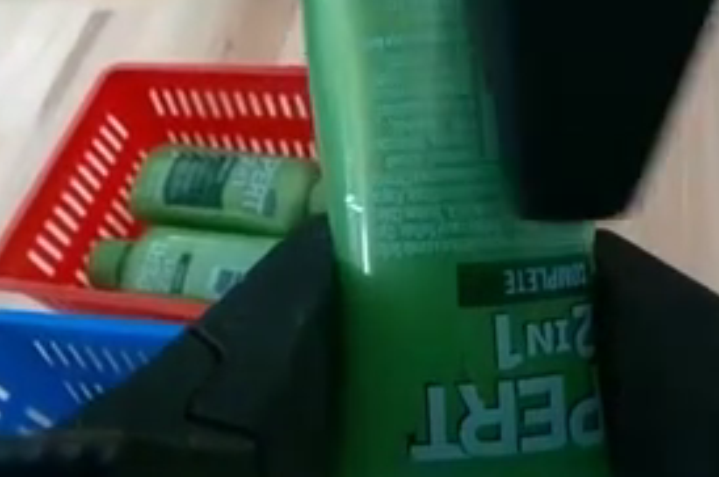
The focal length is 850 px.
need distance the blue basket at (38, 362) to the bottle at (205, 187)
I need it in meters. 0.091 meters
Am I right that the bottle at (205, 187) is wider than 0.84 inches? yep
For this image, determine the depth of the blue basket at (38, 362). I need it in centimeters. 30.8 centimeters
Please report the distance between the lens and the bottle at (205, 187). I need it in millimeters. 351 millimeters
